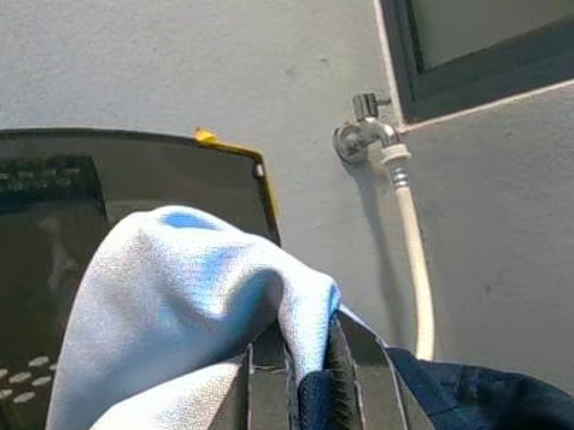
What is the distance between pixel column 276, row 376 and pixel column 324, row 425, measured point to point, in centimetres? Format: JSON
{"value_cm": 1}
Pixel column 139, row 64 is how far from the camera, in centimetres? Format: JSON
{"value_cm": 59}
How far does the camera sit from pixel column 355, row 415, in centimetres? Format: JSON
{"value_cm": 8}
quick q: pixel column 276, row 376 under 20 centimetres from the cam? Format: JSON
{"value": true}
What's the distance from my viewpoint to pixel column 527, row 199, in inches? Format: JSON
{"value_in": 28}
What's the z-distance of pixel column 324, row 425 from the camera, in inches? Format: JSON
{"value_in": 3}
